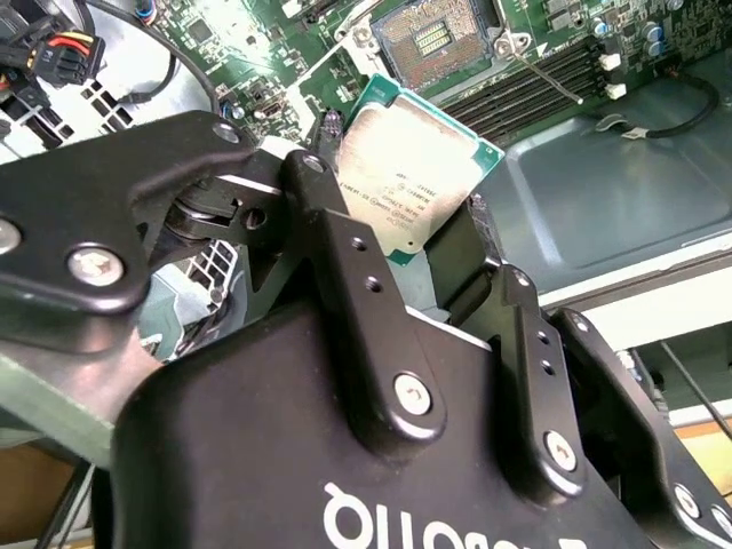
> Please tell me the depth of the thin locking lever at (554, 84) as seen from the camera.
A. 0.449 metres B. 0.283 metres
B
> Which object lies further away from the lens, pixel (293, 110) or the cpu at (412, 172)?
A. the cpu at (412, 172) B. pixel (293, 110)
B
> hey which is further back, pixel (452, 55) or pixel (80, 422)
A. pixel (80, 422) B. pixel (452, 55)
B
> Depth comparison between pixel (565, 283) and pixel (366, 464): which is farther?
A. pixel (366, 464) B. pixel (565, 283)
B
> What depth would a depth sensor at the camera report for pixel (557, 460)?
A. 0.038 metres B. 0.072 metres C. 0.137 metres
B
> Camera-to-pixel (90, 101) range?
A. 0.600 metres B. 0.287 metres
B
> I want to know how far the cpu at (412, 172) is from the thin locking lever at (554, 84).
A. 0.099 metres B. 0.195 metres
B
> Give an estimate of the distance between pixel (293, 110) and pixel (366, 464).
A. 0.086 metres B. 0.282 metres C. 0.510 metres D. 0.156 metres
B
